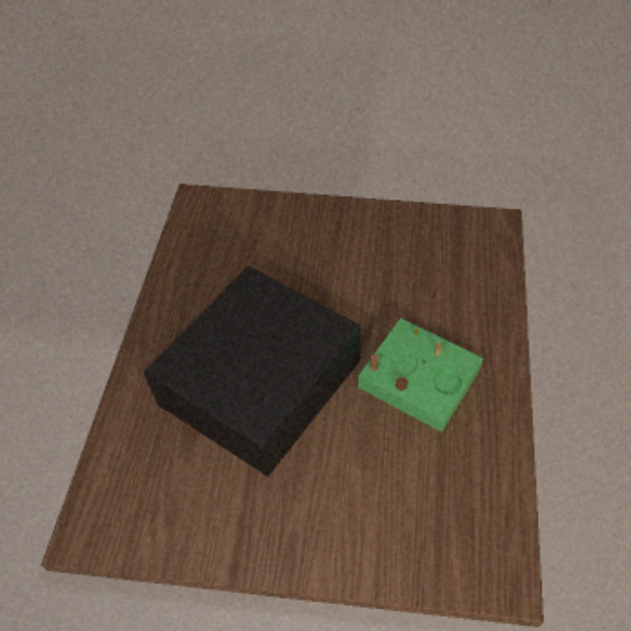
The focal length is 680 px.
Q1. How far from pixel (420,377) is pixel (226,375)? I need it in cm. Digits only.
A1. 30.2

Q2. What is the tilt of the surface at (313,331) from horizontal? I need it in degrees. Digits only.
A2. 0

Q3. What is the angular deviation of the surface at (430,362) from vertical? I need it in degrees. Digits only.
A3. 88

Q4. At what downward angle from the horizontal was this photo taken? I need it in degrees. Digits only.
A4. 52

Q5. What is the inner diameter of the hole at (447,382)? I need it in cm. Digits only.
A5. 4.5

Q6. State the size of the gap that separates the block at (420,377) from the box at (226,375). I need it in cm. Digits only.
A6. 2.4

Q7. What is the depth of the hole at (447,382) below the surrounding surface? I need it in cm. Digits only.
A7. 0.8

